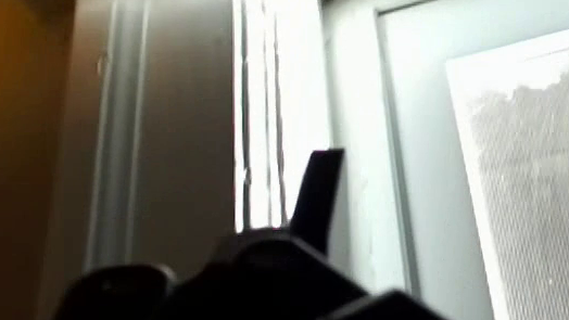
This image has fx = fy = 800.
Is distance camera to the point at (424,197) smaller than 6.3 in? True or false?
False
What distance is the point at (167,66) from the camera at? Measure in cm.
37.1 cm
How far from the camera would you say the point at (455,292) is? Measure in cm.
33.1 cm
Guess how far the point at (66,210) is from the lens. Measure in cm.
34.9 cm
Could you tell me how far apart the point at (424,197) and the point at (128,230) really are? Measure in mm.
124 mm
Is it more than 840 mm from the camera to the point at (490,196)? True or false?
False
